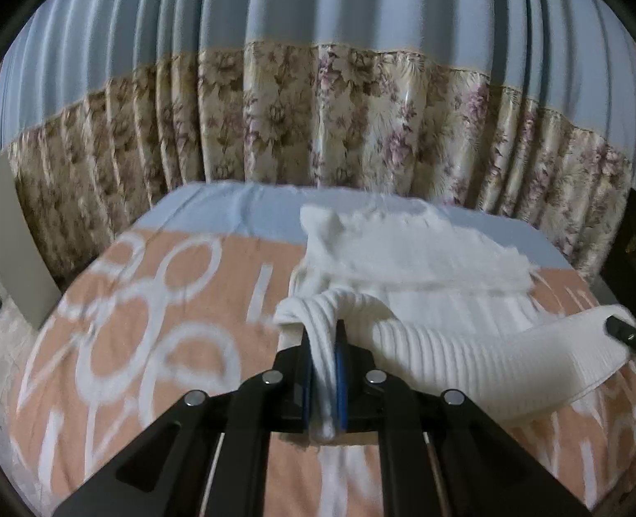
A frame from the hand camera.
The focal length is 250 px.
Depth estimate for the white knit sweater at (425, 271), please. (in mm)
341 millimeters
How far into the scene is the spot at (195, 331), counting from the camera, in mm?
254 millimeters
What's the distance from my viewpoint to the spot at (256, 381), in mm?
74 millimeters
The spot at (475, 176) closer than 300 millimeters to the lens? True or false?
False
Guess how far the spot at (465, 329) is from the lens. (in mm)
265 millimeters
